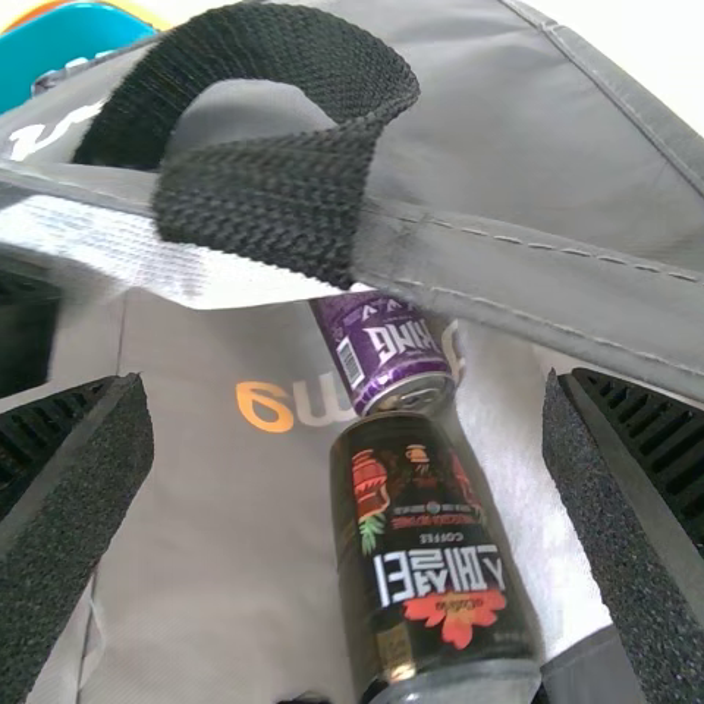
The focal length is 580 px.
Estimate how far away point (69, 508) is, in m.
0.08
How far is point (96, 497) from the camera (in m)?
0.09
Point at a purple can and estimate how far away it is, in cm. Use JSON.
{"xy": [392, 365], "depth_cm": 28.5}
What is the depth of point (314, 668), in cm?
22.3
